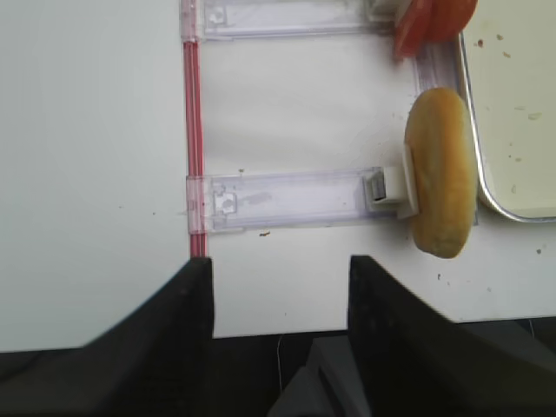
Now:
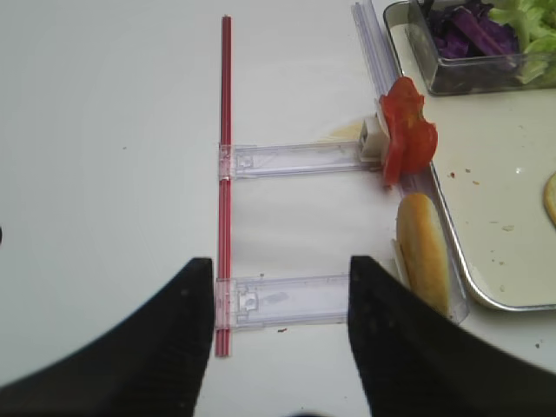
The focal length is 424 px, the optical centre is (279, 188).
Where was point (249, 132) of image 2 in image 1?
out of view
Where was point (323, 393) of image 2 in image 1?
[308, 300]
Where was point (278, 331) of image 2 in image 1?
[260, 235]
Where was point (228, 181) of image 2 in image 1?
[194, 43]
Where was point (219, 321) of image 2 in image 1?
[193, 226]
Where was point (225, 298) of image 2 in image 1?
[199, 199]
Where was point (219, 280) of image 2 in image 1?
[190, 177]
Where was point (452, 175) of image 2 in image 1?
[479, 43]
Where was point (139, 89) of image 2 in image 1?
out of view
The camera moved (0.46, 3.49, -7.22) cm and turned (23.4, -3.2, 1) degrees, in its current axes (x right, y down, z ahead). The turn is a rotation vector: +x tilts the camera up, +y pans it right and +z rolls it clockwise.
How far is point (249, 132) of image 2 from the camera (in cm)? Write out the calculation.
In image 1: out of view, so can't triangulate
Depth by eye ≈ 42.8 cm
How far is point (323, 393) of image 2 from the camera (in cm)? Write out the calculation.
In image 1: (308, 300)
Lens distortion: small
With the camera's turn undone = (308, 300) rotated by (-23.4, 3.2, -1) degrees = (346, 522)
Disparity in y = 522 - 393 = 129 px
Pixels from centre = 522 - 188 = 334 px
Depth = (focal length * move down - pixels from centre * move ahead) / disparity = (424 * 3.49 - 334 * (-7.22)) / 129 = (1479.76 - (-2411.48)) / 129 = 3891.24 / 129 = 30.2 cm
